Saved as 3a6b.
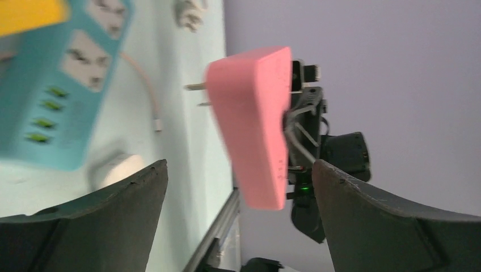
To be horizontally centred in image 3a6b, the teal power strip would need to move right.
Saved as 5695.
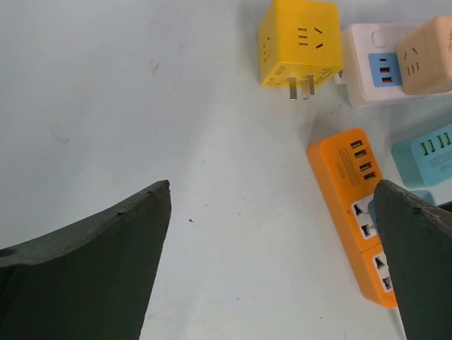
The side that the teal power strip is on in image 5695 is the right.
